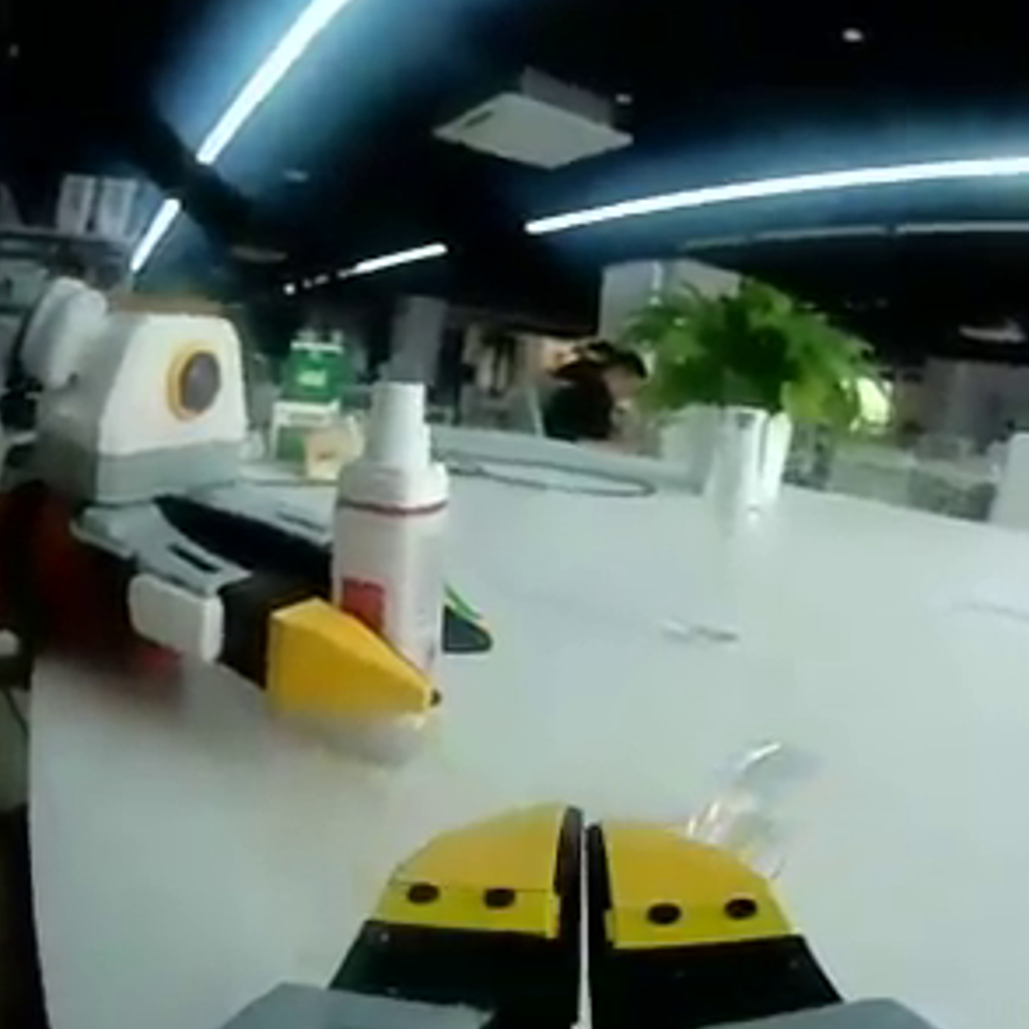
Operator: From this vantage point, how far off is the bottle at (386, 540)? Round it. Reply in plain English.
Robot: The distance from the camera to the bottle at (386, 540) is 20 centimetres.
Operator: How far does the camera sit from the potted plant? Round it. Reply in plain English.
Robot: The z-distance from the camera to the potted plant is 96 centimetres.
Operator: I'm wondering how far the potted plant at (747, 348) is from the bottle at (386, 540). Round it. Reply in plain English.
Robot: As the crow flies, the bottle at (386, 540) to the potted plant at (747, 348) is 81 centimetres.
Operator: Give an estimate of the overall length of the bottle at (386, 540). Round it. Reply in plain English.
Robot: The object referred to as the bottle at (386, 540) is roughly 7 centimetres long.
